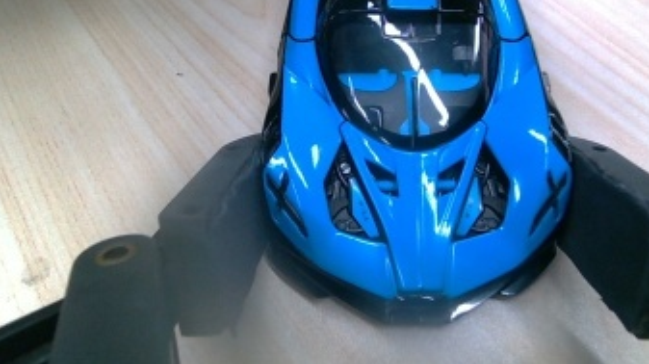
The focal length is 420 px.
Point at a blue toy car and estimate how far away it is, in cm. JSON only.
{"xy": [416, 176], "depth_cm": 7.8}
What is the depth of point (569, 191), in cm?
7.9
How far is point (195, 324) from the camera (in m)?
0.064
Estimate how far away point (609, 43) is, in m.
0.136
